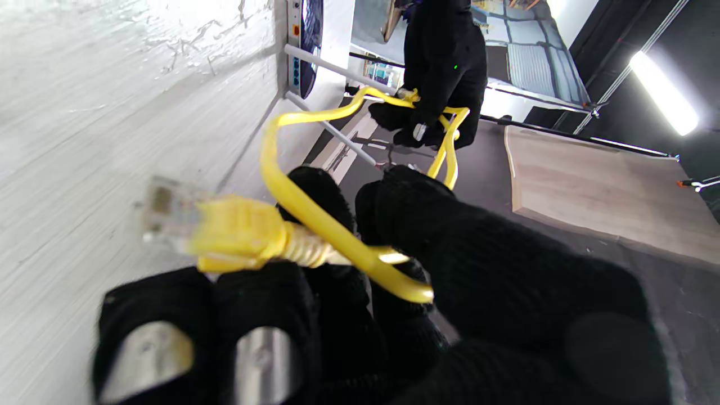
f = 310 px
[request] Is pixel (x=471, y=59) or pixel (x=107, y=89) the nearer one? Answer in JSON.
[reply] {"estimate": "pixel (x=107, y=89)"}
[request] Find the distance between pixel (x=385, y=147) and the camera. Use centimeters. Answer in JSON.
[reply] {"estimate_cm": 92.9}
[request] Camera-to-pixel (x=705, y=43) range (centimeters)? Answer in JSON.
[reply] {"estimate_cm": 283.8}
